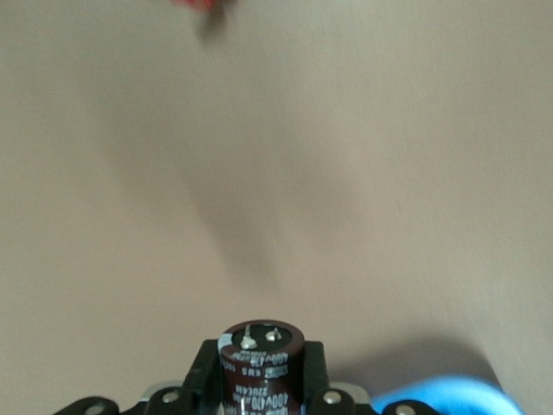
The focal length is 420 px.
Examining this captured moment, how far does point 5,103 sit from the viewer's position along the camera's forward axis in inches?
11.41

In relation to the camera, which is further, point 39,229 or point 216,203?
point 39,229

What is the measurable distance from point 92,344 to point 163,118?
6.39 inches

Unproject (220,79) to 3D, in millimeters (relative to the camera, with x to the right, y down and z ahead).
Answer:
(-34, -76, 254)

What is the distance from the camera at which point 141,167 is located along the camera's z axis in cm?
27.0

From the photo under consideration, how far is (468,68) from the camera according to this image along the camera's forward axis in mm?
223

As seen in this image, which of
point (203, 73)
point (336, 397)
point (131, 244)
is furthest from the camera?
point (131, 244)

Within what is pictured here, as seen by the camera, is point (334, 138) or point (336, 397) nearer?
point (336, 397)

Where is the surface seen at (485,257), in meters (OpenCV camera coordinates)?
(0.115, 0.028, 0.227)

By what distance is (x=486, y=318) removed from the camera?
22.9 centimetres

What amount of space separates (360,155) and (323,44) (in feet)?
0.22

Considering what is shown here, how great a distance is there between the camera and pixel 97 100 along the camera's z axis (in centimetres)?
27.4

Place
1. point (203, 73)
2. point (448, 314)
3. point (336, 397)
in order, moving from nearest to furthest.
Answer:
point (336, 397) < point (448, 314) < point (203, 73)

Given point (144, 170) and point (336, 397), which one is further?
point (144, 170)

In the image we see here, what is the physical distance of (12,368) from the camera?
1.007 feet

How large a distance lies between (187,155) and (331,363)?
155 mm

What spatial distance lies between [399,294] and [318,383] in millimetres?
127

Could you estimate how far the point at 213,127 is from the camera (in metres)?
0.26

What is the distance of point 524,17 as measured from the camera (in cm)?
21.5

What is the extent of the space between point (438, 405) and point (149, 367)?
18.4cm

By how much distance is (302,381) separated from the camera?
0.14 metres

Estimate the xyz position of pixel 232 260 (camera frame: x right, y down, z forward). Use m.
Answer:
(-0.027, 0.033, 0.261)

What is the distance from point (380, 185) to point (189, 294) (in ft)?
0.45
